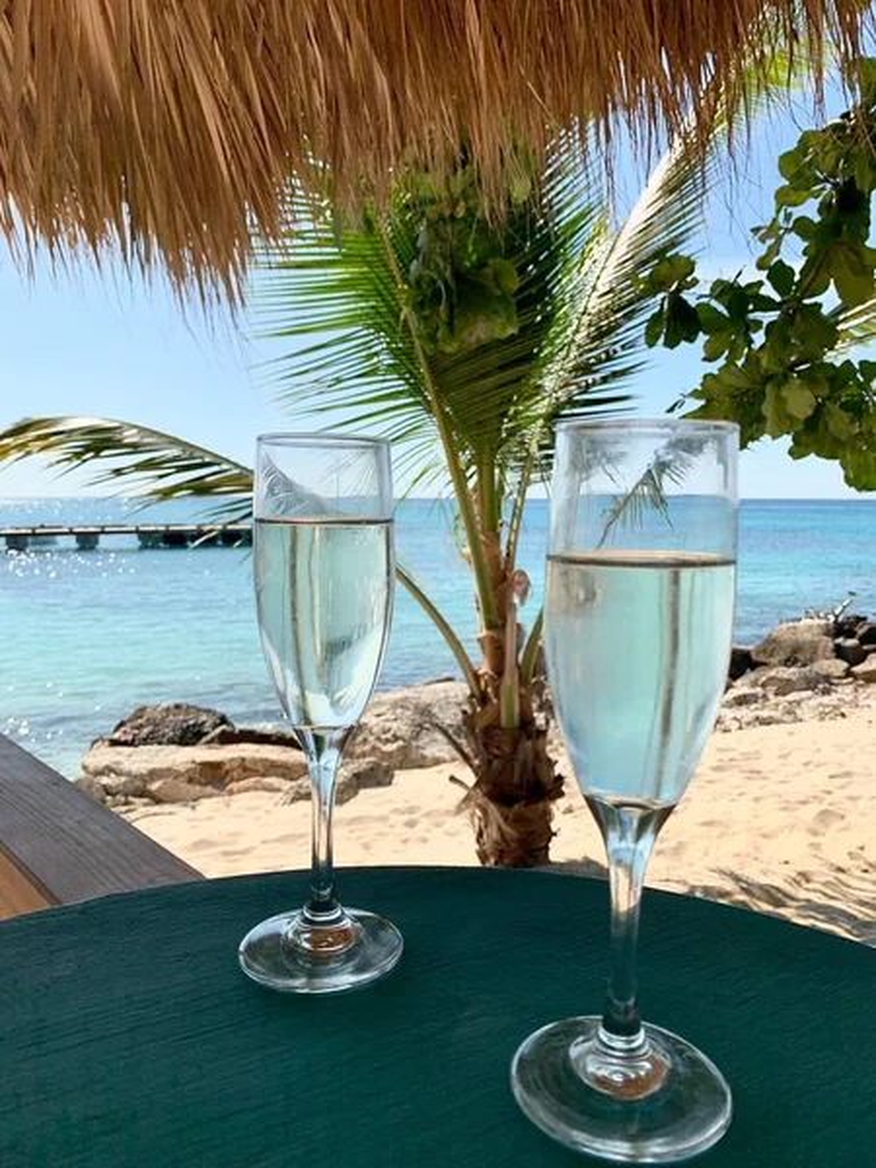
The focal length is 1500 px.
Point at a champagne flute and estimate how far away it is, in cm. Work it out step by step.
Location: (635, 748)
Edge pixels: (623, 1163), (647, 427)
Size in the image = sqrt((647 - 623)^2 + (1163 - 427)^2) = 736 px
Physical size: about 21.1 cm
Depth = focal length * physical size / size in the image = 1500 * 21.1 / 736 = 43.0 cm
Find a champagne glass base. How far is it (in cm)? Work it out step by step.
Location: (620, 1118)
Edge pixels: (512, 1073), (729, 1122)
Size in the image = sqrt((729 - 512)^2 + (1122 - 1073)^2) = 222 px
Physical size: about 6.4 cm
Depth = focal length * physical size / size in the image = 1500 * 6.4 / 222 = 43.2 cm
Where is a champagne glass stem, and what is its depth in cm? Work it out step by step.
Location: (625, 910)
Edge pixels: (621, 1052), (629, 804)
Size in the image = sqrt((629 - 621)^2 + (1052 - 804)^2) = 248 px
Physical size: about 7.2 cm
Depth = focal length * physical size / size in the image = 1500 * 7.2 / 248 = 43.5 cm
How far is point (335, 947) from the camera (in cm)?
53.2
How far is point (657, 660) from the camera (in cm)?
42.6
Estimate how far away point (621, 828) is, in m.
0.43
